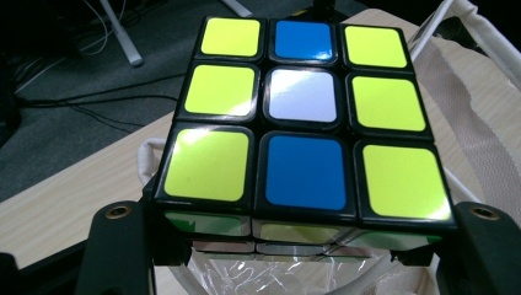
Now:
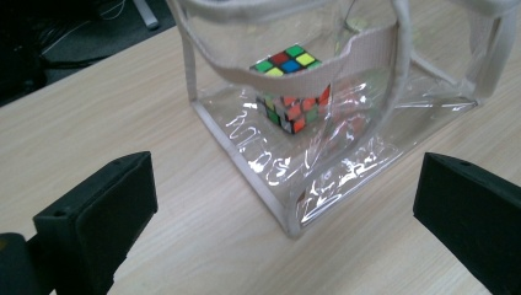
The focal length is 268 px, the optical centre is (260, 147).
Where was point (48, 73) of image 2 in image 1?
[23, 112]
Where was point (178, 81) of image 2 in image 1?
hidden
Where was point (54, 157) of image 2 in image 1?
out of view
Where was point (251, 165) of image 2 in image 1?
out of view
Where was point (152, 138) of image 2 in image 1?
hidden
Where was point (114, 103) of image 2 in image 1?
hidden
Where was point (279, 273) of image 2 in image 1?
out of view
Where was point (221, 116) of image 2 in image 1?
hidden
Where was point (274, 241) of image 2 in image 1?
out of view
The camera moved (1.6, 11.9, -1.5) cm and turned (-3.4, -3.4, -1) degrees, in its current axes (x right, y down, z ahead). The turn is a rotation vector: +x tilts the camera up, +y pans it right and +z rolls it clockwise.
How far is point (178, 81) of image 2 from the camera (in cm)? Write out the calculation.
In image 1: hidden, so can't triangulate
Depth by eye ≈ 35.0 cm
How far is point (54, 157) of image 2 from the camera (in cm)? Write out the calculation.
In image 1: out of view, so can't triangulate
Depth by eye ≈ 30.5 cm
